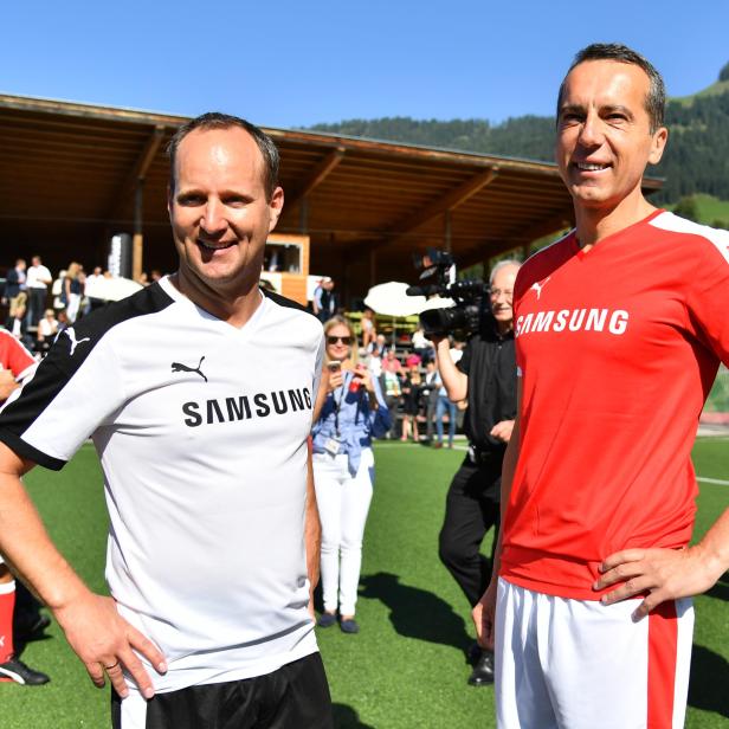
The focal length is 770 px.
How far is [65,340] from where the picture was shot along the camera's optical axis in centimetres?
178

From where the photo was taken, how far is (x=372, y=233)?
3098 cm

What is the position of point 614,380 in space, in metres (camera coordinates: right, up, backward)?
(0.59, -0.04, -1.81)

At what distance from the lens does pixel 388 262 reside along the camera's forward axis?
119 feet

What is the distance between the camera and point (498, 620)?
6.75ft

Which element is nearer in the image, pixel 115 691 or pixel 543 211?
pixel 115 691

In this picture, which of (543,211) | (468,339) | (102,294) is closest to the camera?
(468,339)

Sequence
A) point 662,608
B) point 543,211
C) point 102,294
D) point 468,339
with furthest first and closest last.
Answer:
point 543,211, point 102,294, point 468,339, point 662,608

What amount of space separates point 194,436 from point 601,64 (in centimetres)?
136

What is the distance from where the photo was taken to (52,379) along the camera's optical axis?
1720 mm

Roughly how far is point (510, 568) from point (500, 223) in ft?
97.7

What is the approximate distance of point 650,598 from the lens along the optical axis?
171 centimetres

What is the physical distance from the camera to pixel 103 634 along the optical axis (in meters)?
1.61

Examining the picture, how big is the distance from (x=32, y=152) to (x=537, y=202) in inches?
683

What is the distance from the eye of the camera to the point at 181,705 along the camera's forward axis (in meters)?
1.84

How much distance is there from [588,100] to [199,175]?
984mm

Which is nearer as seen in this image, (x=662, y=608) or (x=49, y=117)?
(x=662, y=608)

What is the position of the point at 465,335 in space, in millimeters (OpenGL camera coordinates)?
(652, 187, -4934)

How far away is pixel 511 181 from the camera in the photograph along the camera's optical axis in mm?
26406

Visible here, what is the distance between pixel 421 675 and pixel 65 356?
3.61 m

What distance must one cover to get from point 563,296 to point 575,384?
0.25m

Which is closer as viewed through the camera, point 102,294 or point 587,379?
point 587,379

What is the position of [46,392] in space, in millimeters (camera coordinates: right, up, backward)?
(-709, -62, -1709)
